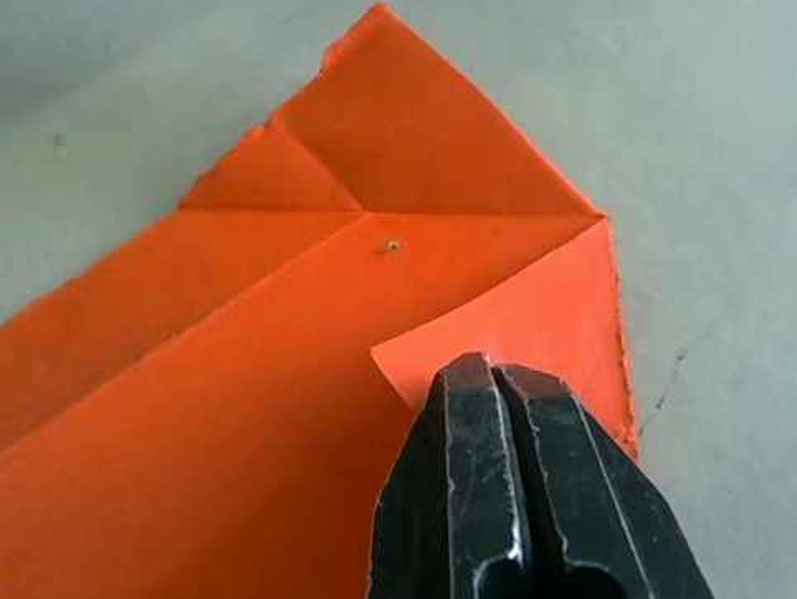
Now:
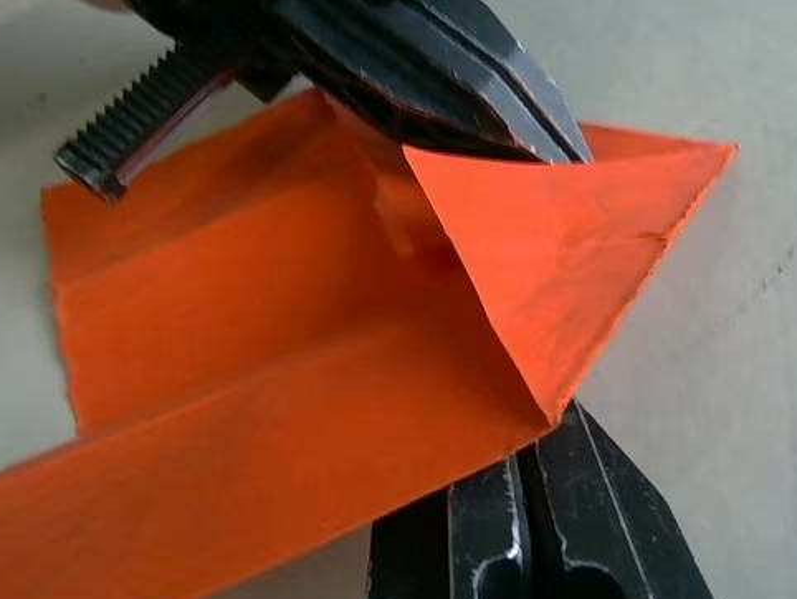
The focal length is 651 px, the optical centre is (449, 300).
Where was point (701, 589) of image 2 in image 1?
on the gripper
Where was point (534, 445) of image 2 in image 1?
on the gripper
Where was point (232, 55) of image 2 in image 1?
moved
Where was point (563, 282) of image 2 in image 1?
hidden
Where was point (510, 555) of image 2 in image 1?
on the gripper
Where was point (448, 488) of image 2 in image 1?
on the gripper
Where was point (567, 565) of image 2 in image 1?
on the gripper
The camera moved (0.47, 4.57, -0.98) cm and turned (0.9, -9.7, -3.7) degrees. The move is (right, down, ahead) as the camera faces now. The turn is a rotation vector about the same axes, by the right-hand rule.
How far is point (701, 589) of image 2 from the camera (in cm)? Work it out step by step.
Match in image 1: it moves with the camera, so can't triangulate
Depth by eye ~ 6.0 cm
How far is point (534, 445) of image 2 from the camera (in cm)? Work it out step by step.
Match in image 1: it moves with the camera, so can't triangulate
Depth by eye ~ 6.9 cm
